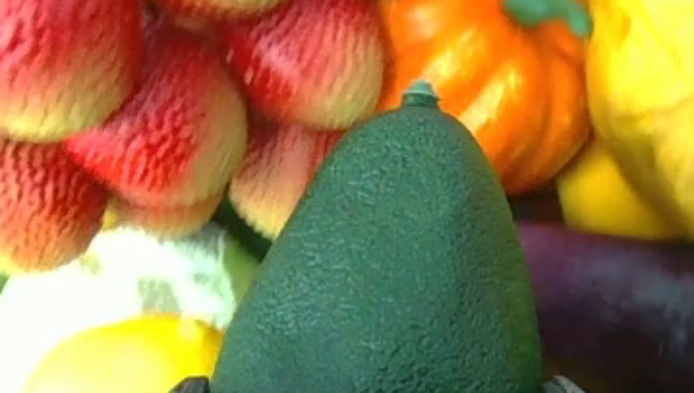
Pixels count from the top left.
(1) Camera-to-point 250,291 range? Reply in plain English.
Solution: As far as I can tell, point 250,291 is 14 cm from the camera.
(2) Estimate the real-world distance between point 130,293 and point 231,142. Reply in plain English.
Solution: Point 130,293 and point 231,142 sit about 7 cm from each other.
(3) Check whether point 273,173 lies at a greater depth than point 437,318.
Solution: Yes.
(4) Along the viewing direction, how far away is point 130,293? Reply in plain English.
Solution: The depth of point 130,293 is 23 cm.
